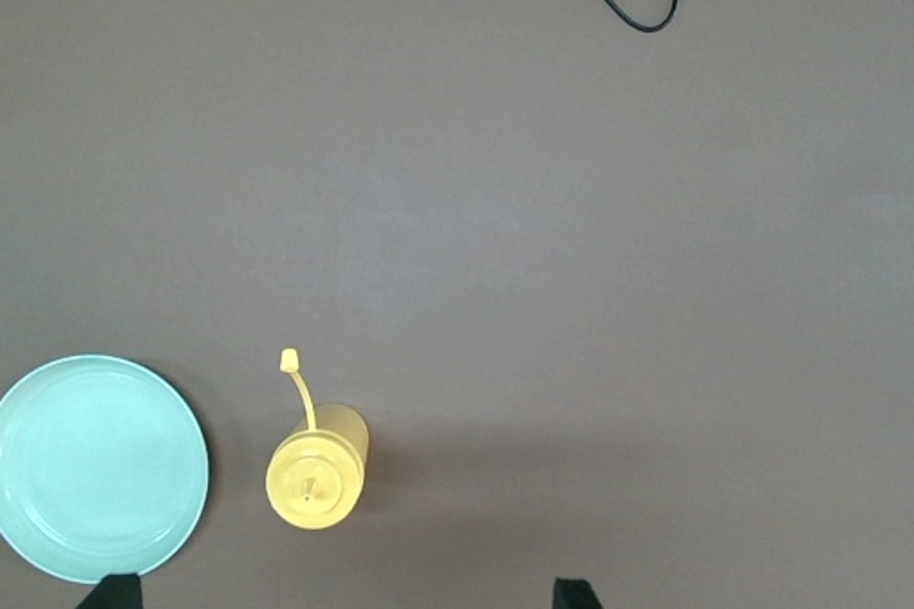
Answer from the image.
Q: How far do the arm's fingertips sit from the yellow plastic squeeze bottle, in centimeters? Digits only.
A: 28.2
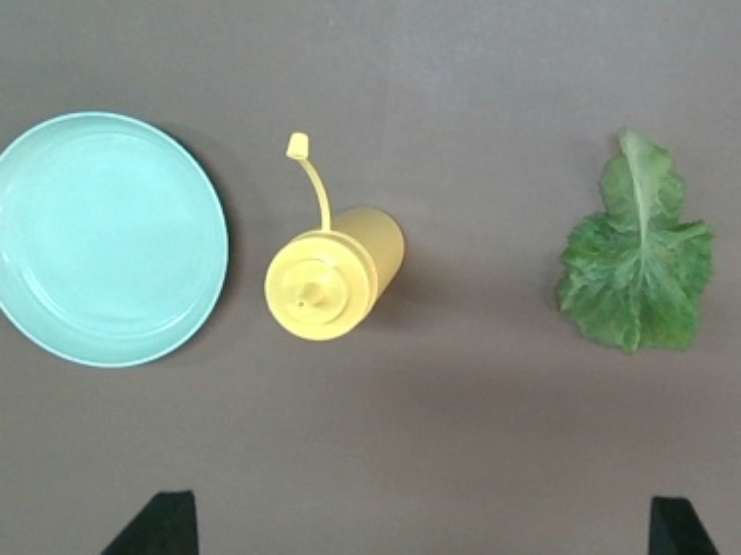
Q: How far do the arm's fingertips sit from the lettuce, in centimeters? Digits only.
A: 44.2
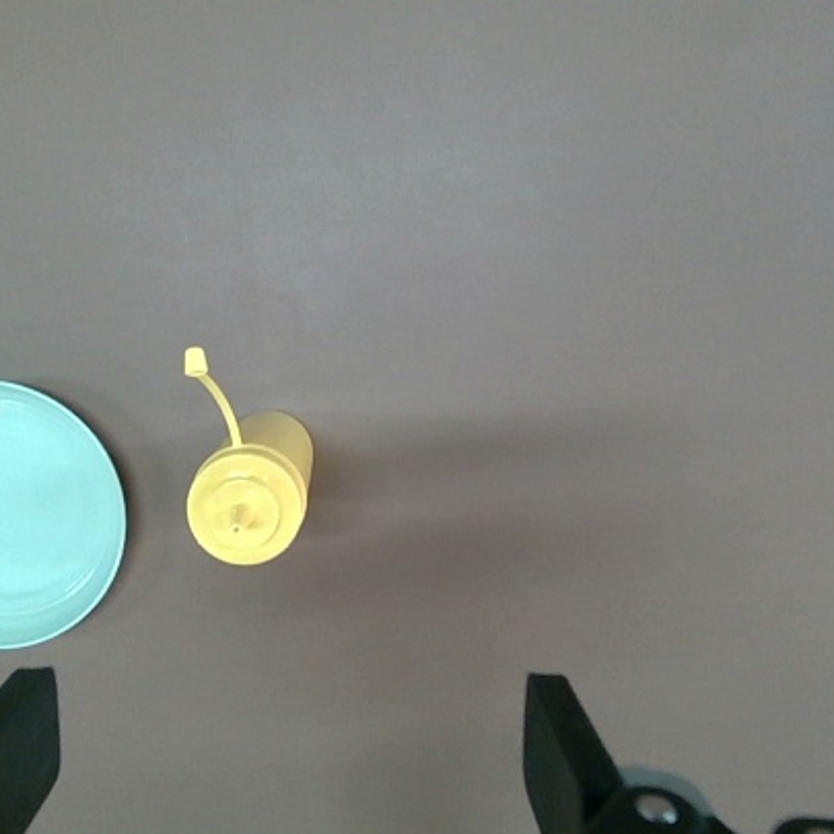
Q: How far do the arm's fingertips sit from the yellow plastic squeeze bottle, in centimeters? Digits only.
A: 25.0
